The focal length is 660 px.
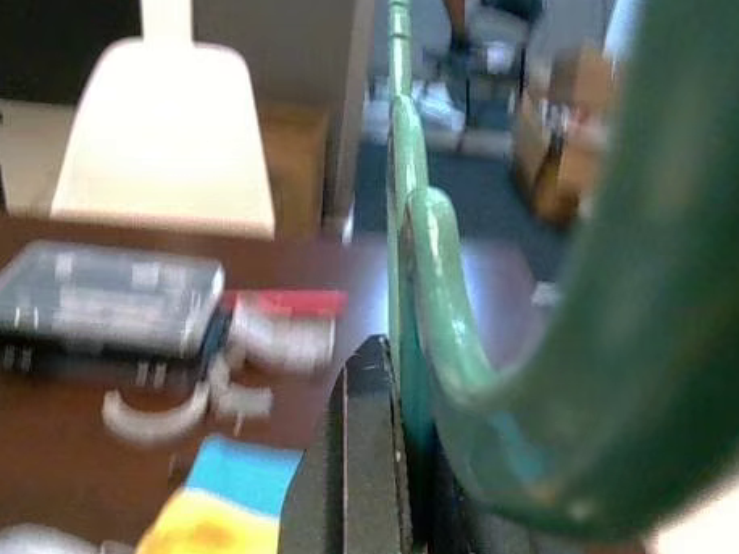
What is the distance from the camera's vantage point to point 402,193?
0.107 m

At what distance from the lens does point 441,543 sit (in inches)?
2.85

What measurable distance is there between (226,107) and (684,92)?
100.2 centimetres

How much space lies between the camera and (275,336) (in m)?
0.515

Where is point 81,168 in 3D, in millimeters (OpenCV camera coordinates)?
(-436, -164, 973)

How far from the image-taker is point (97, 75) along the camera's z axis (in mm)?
992

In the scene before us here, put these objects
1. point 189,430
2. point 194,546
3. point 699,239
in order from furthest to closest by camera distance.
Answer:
point 189,430, point 194,546, point 699,239

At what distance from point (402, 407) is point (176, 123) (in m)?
0.992

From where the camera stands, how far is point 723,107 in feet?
0.212

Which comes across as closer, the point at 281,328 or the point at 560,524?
the point at 560,524

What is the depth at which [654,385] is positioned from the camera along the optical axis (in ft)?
0.237

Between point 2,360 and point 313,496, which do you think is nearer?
point 313,496

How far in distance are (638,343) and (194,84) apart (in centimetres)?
102.6

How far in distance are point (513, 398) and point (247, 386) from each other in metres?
0.423

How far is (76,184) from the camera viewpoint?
0.970m

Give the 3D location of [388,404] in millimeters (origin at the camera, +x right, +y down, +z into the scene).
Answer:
(2, 16, 81)

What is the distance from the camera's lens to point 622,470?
0.071m

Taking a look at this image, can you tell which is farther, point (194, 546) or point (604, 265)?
point (194, 546)

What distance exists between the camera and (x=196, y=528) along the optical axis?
32.5 cm

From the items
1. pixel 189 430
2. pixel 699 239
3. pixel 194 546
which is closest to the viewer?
pixel 699 239

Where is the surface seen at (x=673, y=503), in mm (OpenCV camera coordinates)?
(33, 24, 72)

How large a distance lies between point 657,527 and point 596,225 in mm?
35

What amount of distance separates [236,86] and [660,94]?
1.012 meters
